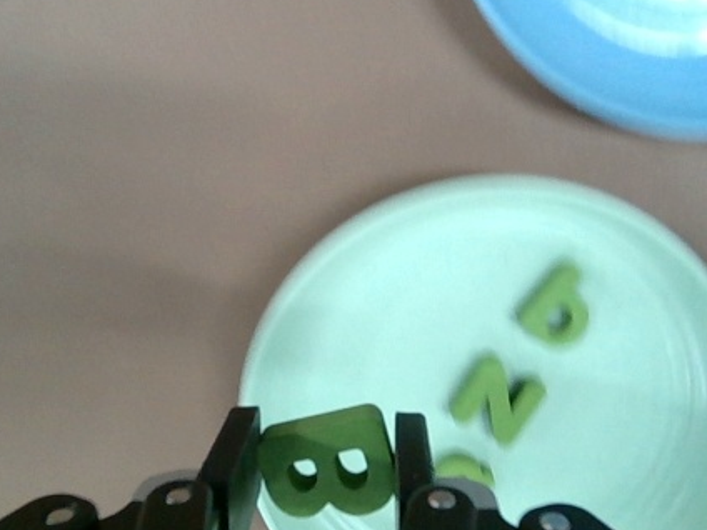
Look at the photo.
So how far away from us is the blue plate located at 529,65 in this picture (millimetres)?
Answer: roughly 224 mm
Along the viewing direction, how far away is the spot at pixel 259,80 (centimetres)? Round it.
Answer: roughly 25 cm
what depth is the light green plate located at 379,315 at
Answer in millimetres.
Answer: roughly 264 mm
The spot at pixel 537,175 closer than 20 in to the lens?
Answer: yes
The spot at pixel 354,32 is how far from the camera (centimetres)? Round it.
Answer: roughly 24 cm
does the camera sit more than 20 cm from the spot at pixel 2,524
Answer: no
